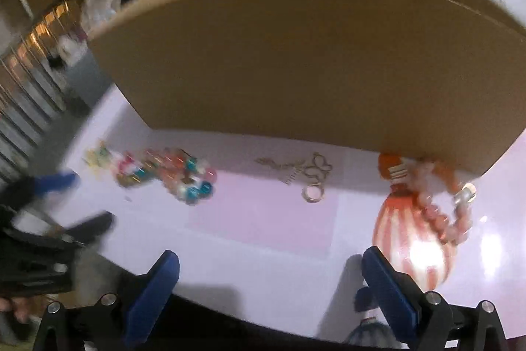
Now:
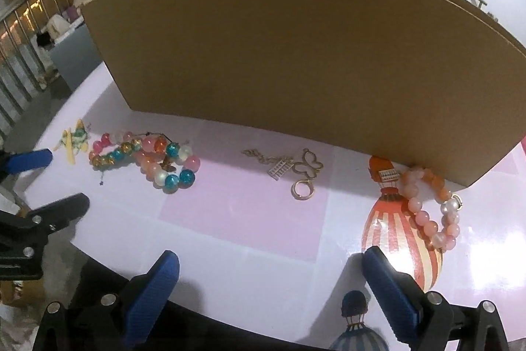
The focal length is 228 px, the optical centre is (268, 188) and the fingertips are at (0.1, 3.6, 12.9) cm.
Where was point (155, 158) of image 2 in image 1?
[176, 173]
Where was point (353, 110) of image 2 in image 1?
[357, 112]
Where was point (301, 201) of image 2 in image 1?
[313, 204]
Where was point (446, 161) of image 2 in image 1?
[456, 152]
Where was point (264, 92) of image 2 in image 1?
[270, 103]
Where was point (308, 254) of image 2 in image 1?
[321, 252]
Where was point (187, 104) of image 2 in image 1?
[200, 119]
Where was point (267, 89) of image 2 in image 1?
[271, 99]
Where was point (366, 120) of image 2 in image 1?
[371, 120]
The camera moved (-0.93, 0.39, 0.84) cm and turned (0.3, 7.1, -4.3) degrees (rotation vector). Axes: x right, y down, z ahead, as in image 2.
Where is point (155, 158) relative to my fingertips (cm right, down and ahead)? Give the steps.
Match in image 1: (176, 173)
Lens distortion: too large to triangulate
Depth ≈ 13.7 cm
Right of the camera ≈ -7.5 cm
Down from the camera ≈ -2.0 cm
From the fingertips = (right, down, depth) - fingertips = (-7.5, -2.0, 13.7) - (0.1, 3.6, 12.9) = (-7.6, -5.6, 0.8) cm
Is that point where the fingertips would close? no
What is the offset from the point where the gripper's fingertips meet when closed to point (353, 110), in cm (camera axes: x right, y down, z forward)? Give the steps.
Match in image 1: (357, 112)
Lens distortion: significant, but it mostly cancels in the depth
With the camera's turn undone = (357, 112) rotated by (-0.3, -7.1, 4.3) degrees = (331, 122)
Disparity in x = 331 - 353 = -22 px
Pixels from centre = 331 - 268 = 63 px
Depth = (focal length × move right - pixels from centre × move ahead) / disparity = (228 × (-0.93) - 63 × 0.84) / (-22) = (-212.04 - 52.92) / (-22) = -264.96 / (-22) = 12.0 cm
Right of the camera ≈ 4.9 cm
Down from the camera ≈ -4.5 cm
From the fingertips = (right, down, depth) - fingertips = (4.9, -4.5, 12.0) - (0.1, 3.6, 12.9) = (4.8, -8.1, -0.9) cm
Is that point where the fingertips would close? no
